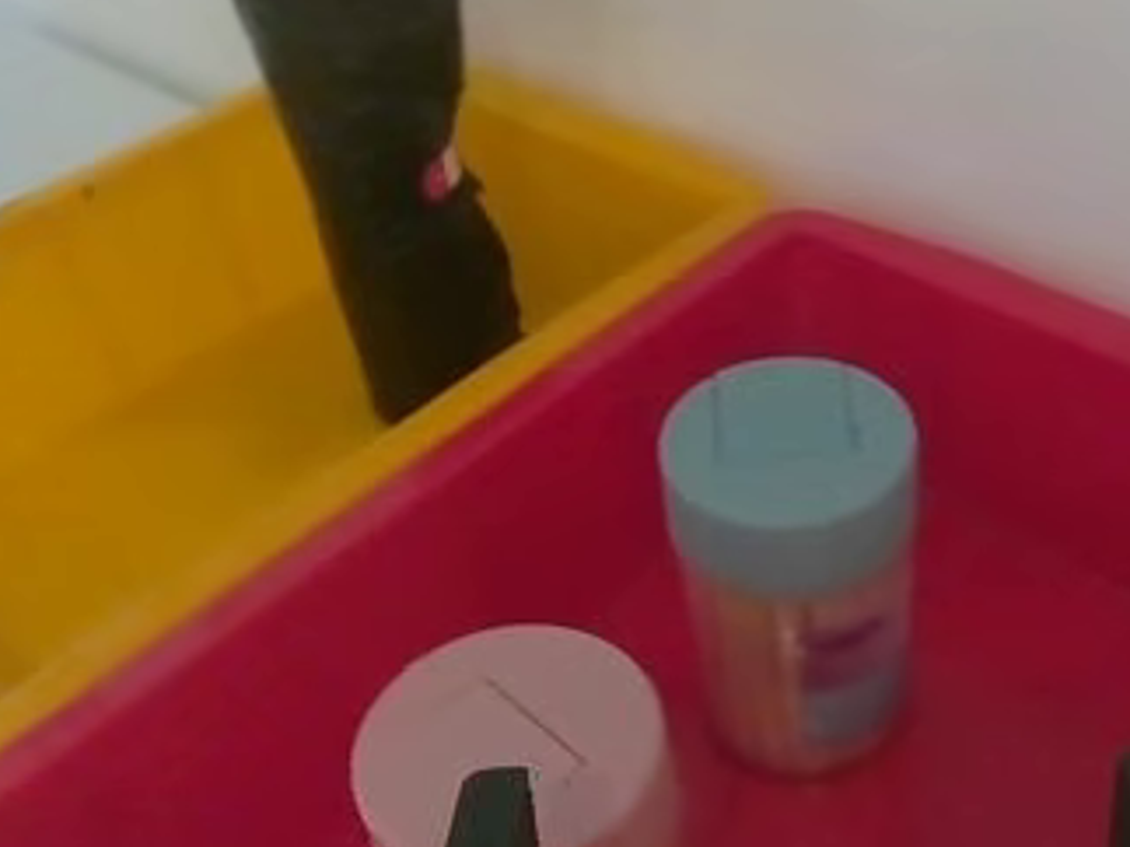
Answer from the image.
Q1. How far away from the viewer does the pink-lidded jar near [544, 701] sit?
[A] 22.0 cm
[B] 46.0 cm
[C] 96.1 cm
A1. [A]

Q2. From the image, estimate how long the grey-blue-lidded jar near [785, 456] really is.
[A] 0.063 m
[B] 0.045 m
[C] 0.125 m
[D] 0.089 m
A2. [D]

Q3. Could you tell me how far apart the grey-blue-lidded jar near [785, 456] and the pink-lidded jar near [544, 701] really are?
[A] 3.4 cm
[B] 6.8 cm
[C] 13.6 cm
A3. [B]

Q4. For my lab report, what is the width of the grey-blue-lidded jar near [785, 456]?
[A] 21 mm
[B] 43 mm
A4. [B]

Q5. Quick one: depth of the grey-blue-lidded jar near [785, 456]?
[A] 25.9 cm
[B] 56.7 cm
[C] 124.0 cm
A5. [A]

